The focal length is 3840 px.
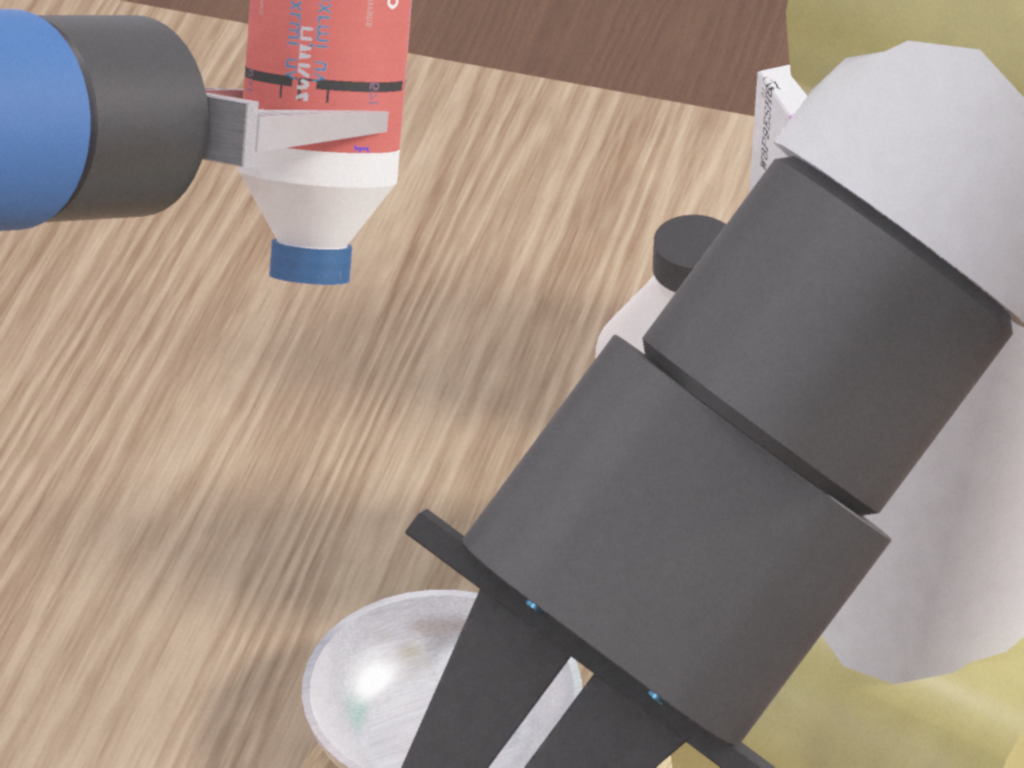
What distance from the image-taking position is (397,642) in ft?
4.720

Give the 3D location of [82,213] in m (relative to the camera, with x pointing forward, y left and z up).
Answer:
(1.300, 0.146, 0.058)

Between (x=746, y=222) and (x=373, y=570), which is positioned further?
(x=373, y=570)

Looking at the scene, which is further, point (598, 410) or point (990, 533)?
point (990, 533)

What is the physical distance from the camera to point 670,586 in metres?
0.855

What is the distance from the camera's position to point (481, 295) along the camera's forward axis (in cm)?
161.5

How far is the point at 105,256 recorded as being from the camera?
5.350 feet

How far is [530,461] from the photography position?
0.868 m

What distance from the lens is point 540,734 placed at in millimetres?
1413

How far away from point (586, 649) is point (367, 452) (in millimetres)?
675

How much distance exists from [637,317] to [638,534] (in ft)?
1.740

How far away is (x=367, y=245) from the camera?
163.8 centimetres

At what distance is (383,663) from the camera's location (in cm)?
143.6

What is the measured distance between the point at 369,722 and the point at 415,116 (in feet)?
1.226

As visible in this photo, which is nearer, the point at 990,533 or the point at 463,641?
the point at 463,641

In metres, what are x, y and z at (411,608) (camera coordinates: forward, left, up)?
(1.438, 0.038, -0.084)

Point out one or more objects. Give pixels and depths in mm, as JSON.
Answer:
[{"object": "bottle", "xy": [325, 76], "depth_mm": 1380}]

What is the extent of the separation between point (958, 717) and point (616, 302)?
0.522 meters
